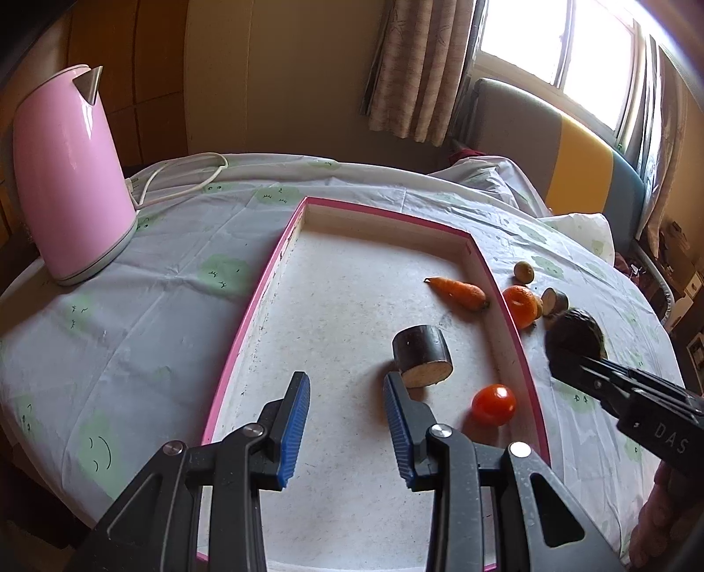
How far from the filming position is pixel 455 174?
26.20 inches

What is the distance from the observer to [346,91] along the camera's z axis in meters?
0.919

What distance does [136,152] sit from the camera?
83.4 centimetres

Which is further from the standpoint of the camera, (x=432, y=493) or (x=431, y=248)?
(x=431, y=248)

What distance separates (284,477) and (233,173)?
0.413 metres

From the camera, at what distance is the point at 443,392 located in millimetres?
169

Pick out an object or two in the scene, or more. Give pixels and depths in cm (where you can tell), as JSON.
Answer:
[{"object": "pink kettle", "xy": [66, 176]}, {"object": "tapered carrot", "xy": [458, 293], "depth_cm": 22.7}, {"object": "smooth red tomato", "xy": [494, 405], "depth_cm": 14.3}]

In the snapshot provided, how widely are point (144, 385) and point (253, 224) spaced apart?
7.74 inches

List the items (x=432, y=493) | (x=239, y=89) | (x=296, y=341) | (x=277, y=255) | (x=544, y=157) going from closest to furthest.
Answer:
1. (x=432, y=493)
2. (x=296, y=341)
3. (x=277, y=255)
4. (x=544, y=157)
5. (x=239, y=89)

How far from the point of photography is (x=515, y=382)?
0.162 m

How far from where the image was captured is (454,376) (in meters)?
0.178

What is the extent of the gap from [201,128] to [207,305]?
155.8 cm

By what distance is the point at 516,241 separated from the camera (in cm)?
34.6

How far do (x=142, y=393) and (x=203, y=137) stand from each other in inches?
63.60

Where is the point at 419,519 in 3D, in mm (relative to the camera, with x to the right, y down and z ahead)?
(40, 115, 110)

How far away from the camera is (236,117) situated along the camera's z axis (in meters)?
1.074

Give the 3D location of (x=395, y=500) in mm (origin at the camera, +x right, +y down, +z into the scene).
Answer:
(27, 104, 118)

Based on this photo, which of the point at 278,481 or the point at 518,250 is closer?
the point at 278,481
